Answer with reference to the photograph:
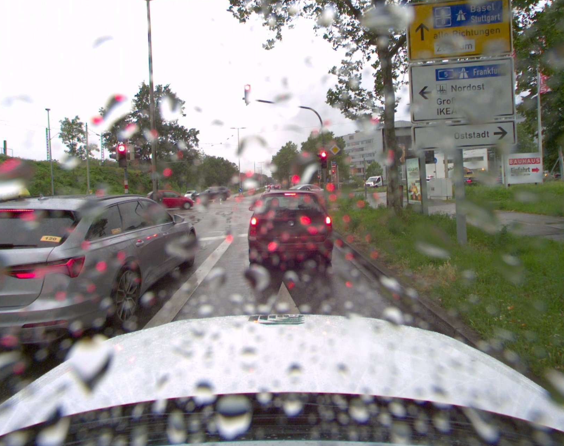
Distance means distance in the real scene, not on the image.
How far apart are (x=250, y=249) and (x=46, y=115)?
123 feet

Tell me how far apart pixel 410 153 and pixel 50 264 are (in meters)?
6.39

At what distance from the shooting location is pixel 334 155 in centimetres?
1660

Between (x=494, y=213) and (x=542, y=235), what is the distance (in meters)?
6.14

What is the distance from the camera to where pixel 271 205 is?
624 cm

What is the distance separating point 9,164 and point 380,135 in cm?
4658

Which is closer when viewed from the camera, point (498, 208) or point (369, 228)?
point (369, 228)

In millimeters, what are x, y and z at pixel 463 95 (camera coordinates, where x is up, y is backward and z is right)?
(2480, -6570, 3574)

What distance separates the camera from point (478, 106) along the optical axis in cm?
658

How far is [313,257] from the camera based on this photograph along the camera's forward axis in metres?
6.24

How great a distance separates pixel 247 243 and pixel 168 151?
194ft

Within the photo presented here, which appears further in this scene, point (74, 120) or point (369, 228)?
point (74, 120)

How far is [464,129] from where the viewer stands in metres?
6.64

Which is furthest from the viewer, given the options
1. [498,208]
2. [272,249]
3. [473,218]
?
[498,208]

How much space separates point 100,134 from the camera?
61631mm

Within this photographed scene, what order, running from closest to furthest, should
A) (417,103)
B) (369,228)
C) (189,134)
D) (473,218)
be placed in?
(417,103) < (369,228) < (473,218) < (189,134)

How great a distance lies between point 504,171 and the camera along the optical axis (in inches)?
909

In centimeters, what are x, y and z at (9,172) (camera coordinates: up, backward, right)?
(516, -3380, -2811)

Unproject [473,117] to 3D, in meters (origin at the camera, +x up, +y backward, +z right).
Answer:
(2.06, -6.62, 3.75)

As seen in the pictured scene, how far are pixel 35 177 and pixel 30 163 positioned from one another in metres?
5.60

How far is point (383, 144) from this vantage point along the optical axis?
7.03 m

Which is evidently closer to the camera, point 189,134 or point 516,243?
point 516,243

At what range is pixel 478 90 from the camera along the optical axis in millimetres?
6526
